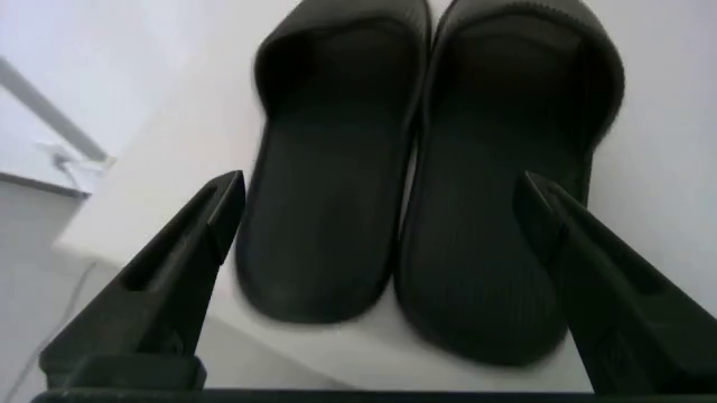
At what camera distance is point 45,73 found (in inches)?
23.70

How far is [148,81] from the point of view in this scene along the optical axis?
53.3 cm

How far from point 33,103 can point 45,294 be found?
2.059 feet

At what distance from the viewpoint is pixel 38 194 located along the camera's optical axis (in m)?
1.195

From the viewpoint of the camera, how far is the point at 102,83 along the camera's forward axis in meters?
0.577

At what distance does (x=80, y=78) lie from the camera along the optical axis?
0.585 metres

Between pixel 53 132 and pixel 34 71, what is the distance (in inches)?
9.12

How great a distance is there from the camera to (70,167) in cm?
95.3

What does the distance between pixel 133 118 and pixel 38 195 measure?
2.828 feet

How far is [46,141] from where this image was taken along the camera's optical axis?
84.9cm

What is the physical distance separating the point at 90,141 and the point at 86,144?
1.9 centimetres

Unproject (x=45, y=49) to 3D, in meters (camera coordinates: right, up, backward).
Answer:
(-0.466, 0.227, -0.547)

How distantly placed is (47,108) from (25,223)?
68.7cm

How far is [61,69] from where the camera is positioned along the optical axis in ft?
1.898

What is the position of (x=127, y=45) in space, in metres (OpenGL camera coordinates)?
(-0.303, 0.206, -0.481)

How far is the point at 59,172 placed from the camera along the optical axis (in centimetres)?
101.5

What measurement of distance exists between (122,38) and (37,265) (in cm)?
96.8

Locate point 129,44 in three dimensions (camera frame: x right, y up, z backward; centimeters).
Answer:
(-29.8, 20.6, -47.8)
